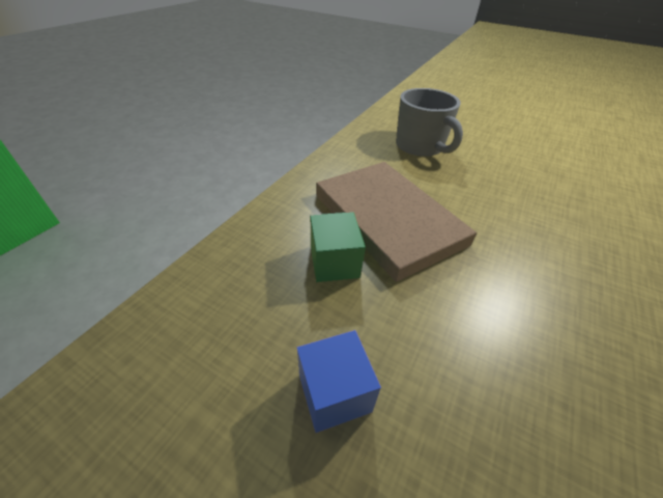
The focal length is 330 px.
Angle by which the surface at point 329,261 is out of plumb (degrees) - 0 deg
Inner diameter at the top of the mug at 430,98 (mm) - 63 mm
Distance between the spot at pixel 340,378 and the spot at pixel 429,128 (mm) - 316 mm
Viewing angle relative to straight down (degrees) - 45 deg
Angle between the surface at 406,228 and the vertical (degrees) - 90 deg
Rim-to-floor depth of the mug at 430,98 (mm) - 52 mm
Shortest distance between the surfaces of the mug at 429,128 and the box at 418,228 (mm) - 62 mm
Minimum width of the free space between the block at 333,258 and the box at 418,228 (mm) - 7 mm
